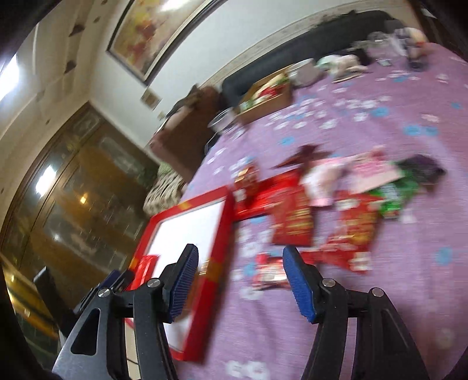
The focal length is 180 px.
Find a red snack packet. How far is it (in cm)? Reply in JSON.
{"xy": [293, 226], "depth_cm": 17.8}
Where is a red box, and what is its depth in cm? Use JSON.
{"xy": [192, 212], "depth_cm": 35.8}
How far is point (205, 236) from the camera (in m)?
0.283
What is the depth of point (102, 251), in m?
2.250
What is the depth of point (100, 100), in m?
2.170
